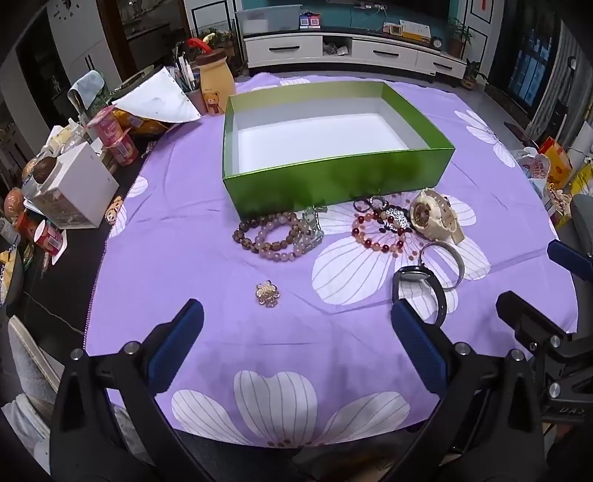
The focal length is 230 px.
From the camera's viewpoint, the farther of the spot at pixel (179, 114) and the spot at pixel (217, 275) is the spot at pixel (179, 114).
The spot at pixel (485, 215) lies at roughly 250 mm from the camera.
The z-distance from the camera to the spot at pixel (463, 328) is 181 mm.
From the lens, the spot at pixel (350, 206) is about 268 mm away.
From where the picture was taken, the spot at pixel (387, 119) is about 356 mm away.
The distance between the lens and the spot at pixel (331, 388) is 168 mm.
